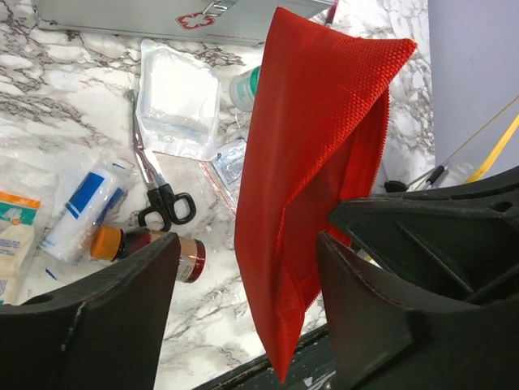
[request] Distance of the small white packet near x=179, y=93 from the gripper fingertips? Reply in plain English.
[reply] From the fingertips, the distance to the small white packet near x=179, y=93 comes to 25.0 cm.
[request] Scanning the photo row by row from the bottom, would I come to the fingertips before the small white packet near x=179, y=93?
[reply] Yes.
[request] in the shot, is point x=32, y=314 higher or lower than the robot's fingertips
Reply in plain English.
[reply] In the shot, point x=32, y=314 appears lower than the robot's fingertips.
